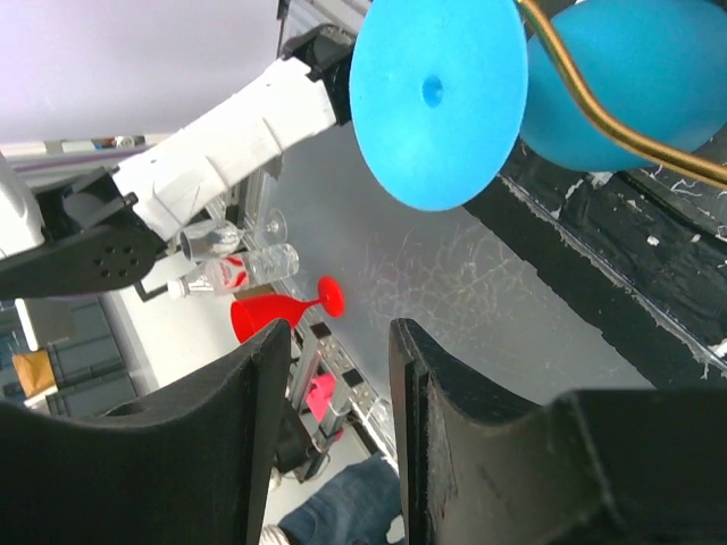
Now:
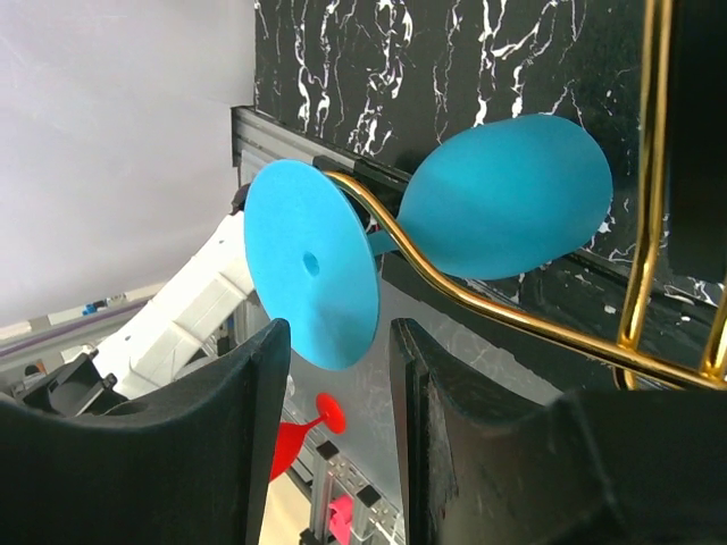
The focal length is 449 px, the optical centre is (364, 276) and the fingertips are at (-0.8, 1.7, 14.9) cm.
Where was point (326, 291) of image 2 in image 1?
[443, 127]
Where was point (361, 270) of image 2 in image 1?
[502, 100]
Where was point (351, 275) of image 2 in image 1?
[483, 107]
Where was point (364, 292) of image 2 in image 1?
[496, 127]
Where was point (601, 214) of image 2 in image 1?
[714, 127]
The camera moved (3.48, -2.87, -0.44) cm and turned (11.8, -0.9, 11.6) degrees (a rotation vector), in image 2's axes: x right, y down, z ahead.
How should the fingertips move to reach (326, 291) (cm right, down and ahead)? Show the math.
In image 1: (443, 127)
Lens distortion: small
Corrected for the turn = (443, 127) rotated by (-11.8, 0.9, -11.6) degrees = (425, 211)
Disparity in x = 425 - 326 = 99 px
Pixels from centre = 425 - 364 = 61 px
Depth = (focal length × move right - pixels from centre × move ahead) / disparity = (449 × 3.48 - 61 × (-0.44)) / 99 = (1562.52 - (-26.84)) / 99 = 1589.36 / 99 = 16.1 cm
Right of the camera = (x - centre x) × depth / focal length = (326 - 364) × 16.1 / 449 = -1.4 cm
Down from the camera = (y - centre y) × depth / focal length = (291 - 276) × 16.1 / 449 = 0.5 cm
Offset = (right, down, depth) - fingertips = (-1.4, 0.5, 16.1) - (-0.8, 1.7, 14.9) = (-0.6, -1.2, 1.2) cm
Between the fingers? no
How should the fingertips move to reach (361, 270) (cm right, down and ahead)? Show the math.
In image 1: (502, 100)
Lens distortion: small
Corrected for the turn = (502, 100) rotated by (-11.8, 0.9, -11.6) degrees = (474, 176)
Disparity in x = 474 - 361 = 113 px
Pixels from centre = 474 - 364 = 110 px
Depth = (focal length × move right - pixels from centre × move ahead) / disparity = (449 × 3.48 - 110 × (-0.44)) / 113 = (1562.52 - (-48.4)) / 113 = 1610.92 / 113 = 14.3 cm
Right of the camera = (x - centre x) × depth / focal length = (361 - 364) × 14.3 / 449 = -0.1 cm
Down from the camera = (y - centre y) × depth / focal length = (270 - 276) × 14.3 / 449 = -0.2 cm
Offset = (right, down, depth) - fingertips = (-0.1, -0.2, 14.3) - (-0.8, 1.7, 14.9) = (0.7, -1.9, -0.6) cm
Between the fingers? maybe
